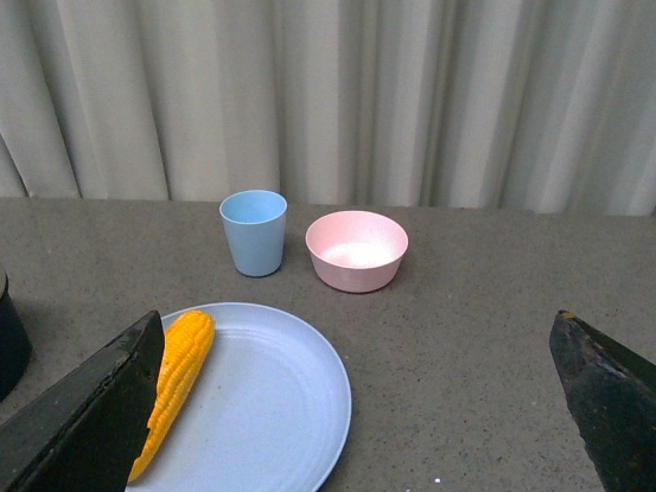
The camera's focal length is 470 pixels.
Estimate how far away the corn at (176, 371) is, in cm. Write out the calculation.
Actual size ≈ 14.2 cm
Opposite edges: (145, 468), (197, 310)
Size in pixels = sqrt((197 - 145)^2 + (468 - 310)^2) = 166 px
Depth = focal length * actual size / size in pixels = 470 * 14.2 / 166 = 40.2 cm
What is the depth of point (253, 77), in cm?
63.0
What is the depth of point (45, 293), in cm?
55.0
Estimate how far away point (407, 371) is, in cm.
44.1
